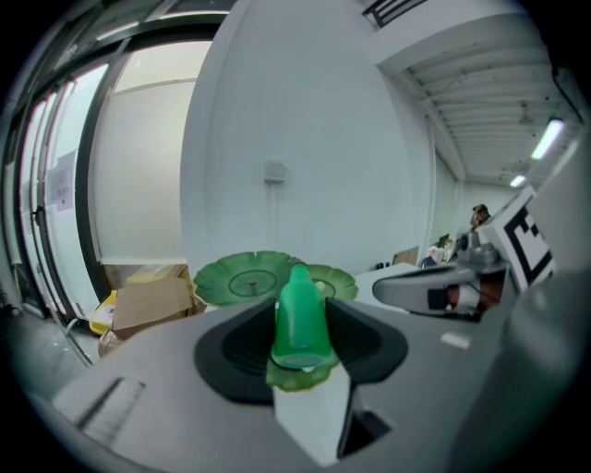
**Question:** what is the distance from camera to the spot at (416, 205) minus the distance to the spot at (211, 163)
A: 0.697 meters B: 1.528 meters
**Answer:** A

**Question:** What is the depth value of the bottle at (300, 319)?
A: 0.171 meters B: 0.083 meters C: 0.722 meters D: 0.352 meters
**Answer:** B

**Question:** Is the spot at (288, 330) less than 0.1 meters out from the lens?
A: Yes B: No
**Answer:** A

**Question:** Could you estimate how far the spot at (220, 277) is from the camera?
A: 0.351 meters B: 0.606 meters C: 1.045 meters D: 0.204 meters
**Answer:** D

